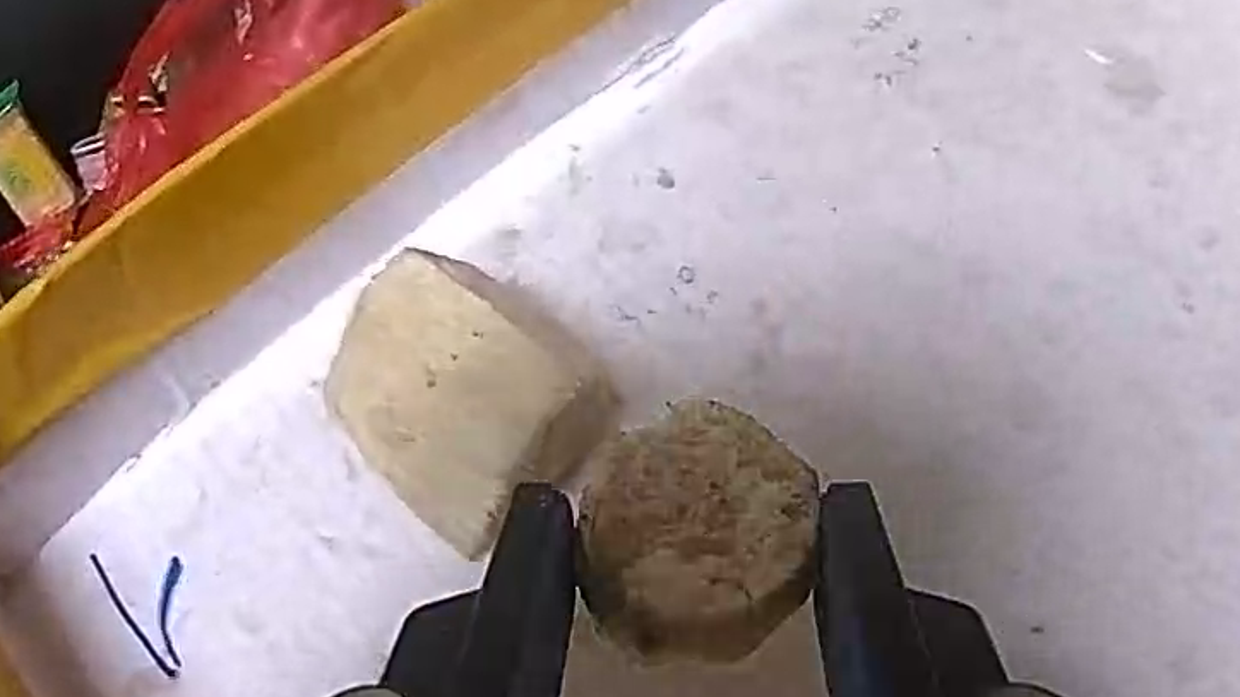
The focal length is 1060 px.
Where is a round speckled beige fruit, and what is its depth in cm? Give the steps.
Location: (697, 523)
Edge pixels: (691, 657), (705, 399)
Size in the image = √((705 − 691)² + (657 − 399)²) = 258 px
Physical size ≈ 3.0 cm
Depth = focal length × physical size ÷ size in the image = 1060 × 3.0 ÷ 258 = 12.3 cm
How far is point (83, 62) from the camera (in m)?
0.681
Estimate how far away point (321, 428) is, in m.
0.156
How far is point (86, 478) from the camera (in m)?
0.140
